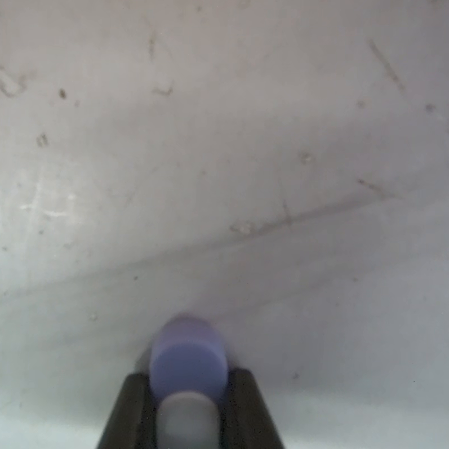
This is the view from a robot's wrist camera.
What's the distance to the lilac-capped usb flash drive at 185,350 from the camera position? -> 3.3 in
What does the lilac-capped usb flash drive at 185,350 measure across? -> 0.7 in
